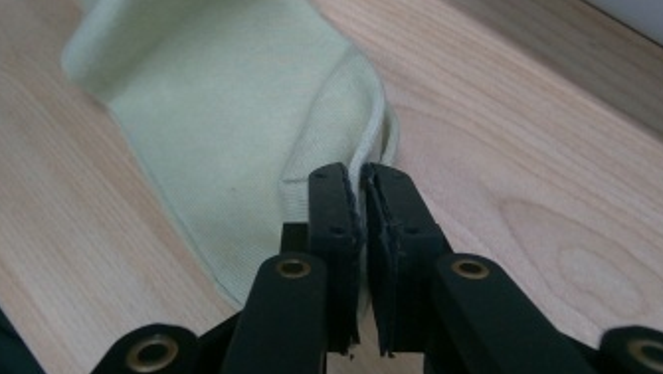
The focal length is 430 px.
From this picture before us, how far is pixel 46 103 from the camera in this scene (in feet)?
0.507

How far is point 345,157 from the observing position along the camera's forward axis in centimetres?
10.6

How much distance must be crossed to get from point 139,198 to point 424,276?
0.103 meters

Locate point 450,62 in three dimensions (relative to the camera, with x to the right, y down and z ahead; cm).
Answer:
(3.9, -4.1, 14.0)

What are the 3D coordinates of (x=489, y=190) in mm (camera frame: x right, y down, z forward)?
(47, 1, 129)

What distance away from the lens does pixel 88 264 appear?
137 mm

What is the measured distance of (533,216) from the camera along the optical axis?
12.5 centimetres

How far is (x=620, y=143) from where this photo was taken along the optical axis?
127 millimetres

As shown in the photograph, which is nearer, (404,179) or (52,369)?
(404,179)

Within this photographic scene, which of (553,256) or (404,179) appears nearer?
(404,179)

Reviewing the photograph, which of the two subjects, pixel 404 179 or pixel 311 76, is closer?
pixel 404 179

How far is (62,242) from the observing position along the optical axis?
0.460 feet

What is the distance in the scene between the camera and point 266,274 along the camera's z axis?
6.8cm

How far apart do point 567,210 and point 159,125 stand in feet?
0.411

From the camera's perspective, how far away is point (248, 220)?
0.114m

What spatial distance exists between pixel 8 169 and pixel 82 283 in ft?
0.175

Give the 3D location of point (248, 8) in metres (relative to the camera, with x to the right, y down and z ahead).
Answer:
(-0.029, -0.061, 0.144)

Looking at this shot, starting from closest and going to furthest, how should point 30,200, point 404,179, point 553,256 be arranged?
point 404,179 < point 553,256 < point 30,200

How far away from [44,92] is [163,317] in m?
0.098

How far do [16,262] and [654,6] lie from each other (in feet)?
0.688

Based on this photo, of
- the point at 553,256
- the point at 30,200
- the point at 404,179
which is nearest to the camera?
the point at 404,179

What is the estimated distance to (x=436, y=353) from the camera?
74 mm

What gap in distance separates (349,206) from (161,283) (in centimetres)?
7.9
